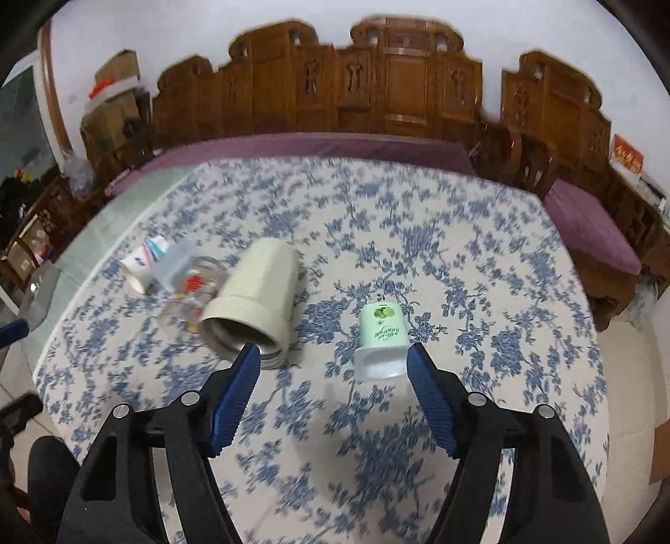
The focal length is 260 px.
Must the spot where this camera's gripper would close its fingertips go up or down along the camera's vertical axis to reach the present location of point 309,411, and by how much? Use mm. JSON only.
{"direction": "down", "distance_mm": 90}

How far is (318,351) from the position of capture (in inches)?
10.81

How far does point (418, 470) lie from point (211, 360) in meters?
0.25

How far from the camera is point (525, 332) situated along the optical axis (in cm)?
26.4

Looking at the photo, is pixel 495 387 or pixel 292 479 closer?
pixel 292 479

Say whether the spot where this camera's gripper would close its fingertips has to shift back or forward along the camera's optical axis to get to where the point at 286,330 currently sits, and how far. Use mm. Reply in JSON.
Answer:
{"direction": "forward", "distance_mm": 107}

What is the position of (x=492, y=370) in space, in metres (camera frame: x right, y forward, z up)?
(0.179, 0.239, -0.100)

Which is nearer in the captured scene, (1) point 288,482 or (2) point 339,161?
(1) point 288,482

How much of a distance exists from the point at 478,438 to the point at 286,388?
221 mm

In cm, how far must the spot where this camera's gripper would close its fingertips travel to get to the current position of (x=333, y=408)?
13.5

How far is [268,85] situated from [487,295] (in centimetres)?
141.5

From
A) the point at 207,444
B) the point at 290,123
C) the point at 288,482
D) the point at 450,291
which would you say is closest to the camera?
the point at 207,444

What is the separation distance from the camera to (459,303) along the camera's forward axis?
30.3cm

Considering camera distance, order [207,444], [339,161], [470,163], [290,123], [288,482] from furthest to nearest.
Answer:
[290,123]
[470,163]
[339,161]
[288,482]
[207,444]

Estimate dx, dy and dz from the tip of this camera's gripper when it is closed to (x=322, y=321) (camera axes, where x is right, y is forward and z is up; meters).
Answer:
(-0.014, 0.172, -0.010)

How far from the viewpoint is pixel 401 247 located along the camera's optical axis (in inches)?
14.78

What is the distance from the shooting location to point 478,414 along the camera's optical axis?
0.07 metres

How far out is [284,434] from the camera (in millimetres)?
216

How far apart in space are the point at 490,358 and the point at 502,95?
1239mm

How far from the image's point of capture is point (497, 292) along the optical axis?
1.013 ft

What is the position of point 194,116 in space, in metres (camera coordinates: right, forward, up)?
(-0.902, 1.242, 1.080)

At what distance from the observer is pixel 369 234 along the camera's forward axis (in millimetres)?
400

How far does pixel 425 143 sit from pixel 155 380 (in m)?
1.21

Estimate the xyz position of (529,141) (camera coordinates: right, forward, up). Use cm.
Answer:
(60.1, 52.9, 43.4)

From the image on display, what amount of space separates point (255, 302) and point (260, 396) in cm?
10.3

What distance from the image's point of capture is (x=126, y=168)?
1.23 meters

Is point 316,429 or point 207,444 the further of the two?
point 316,429
